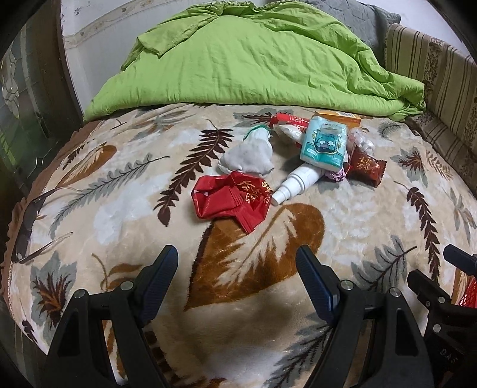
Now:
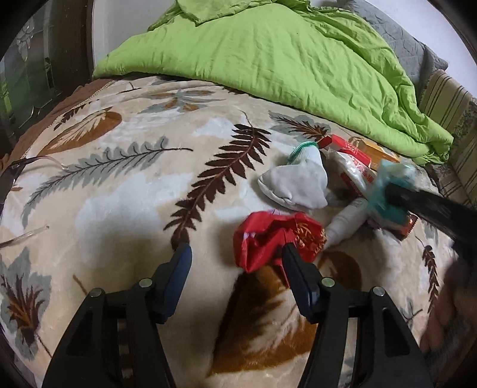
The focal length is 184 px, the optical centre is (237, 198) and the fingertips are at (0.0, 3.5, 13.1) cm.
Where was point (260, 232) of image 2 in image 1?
[209, 190]
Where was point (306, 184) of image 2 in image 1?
[250, 155]
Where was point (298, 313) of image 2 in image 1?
[258, 252]
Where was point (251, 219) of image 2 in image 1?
[199, 182]
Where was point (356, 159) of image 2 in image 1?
[301, 127]
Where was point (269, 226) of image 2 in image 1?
[214, 185]
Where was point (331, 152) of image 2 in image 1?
[277, 127]
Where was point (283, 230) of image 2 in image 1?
[227, 187]
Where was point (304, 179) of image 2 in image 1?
[248, 152]
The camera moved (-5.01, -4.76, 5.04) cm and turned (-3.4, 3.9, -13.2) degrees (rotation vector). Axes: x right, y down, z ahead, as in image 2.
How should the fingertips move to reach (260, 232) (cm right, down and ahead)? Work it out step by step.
In image 1: (209, 190)
Lens distortion: small
Corrected for the turn = (209, 190) rotated by (3.4, -3.9, 13.2) degrees = (200, 171)
Shift in y = 171 - 232 = -61 px
Pixels from centre = 171 - 198 = -27 px
Depth = (focal length · move down - pixels from centre · move ahead) / shift = (184 · (-4.76) - (-27) · 5.04) / (-61) = (-875.84 - (-136.08)) / (-61) = -739.76 / (-61) = 12.1 cm
Right of the camera = (x - centre x) · depth / focal length = (260 - 237) · 12.1 / 184 = 1.5 cm
Down from the camera = (y - centre y) · depth / focal length = (232 - 198) · 12.1 / 184 = 2.2 cm
From the fingertips = (right, down, depth) - fingertips = (1.5, 2.2, 12.1) - (0.0, 3.5, 13.1) = (1.5, -1.3, -1.0) cm
Between the fingers? maybe
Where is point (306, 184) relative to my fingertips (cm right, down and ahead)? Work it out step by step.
In image 1: (250, 155)
Lens distortion: small
Corrected for the turn = (250, 155) rotated by (3.4, -3.9, 13.2) degrees = (248, 146)
Shift in x = 248 - 306 = -58 px
Pixels from centre = 248 - 237 = 11 px
Depth = (focal length · move right - pixels from centre · move ahead) / shift = (184 · (-5.01) - 11 · 5.04) / (-58) = (-921.84 - 55.44) / (-58) = -977.28 / (-58) = 16.8 cm
Right of the camera ≈ 6.7 cm
Down from the camera ≈ -1.4 cm
From the fingertips = (right, down, depth) - fingertips = (6.7, -1.4, 16.8) - (0.0, 3.5, 13.1) = (6.7, -4.9, 3.7) cm
Between the fingers? no
